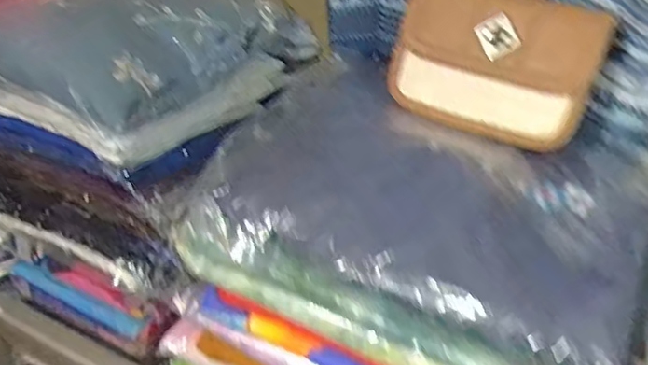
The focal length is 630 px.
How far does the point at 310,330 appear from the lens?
1.870ft

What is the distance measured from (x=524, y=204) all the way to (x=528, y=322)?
0.120 m

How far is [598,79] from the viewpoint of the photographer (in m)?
0.628

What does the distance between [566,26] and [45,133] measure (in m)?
0.507

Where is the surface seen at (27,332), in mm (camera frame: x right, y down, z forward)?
(-343, 174, 724)

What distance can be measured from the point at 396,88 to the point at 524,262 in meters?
0.221

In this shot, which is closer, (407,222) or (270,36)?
(407,222)

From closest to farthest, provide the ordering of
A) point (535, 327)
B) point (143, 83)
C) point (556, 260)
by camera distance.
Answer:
1. point (535, 327)
2. point (556, 260)
3. point (143, 83)

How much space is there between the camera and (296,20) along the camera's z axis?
75.8 centimetres

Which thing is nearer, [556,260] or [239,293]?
[556,260]

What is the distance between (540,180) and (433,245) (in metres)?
0.132

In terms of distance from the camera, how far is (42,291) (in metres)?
0.746

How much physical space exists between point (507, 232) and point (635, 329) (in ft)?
0.378

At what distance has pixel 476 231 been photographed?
1.703 ft

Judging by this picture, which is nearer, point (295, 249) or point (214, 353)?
point (295, 249)

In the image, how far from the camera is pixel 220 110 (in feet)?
2.206

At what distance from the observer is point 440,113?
0.634 m

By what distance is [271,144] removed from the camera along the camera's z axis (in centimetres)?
62.7

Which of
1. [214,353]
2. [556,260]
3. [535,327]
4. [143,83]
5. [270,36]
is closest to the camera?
[535,327]

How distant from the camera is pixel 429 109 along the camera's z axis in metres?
0.640

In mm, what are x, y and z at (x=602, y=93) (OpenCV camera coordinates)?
(280, -89, 638)

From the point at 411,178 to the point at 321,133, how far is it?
10.6cm

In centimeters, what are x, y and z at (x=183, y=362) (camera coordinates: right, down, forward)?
(-14.8, 19.0, 66.3)
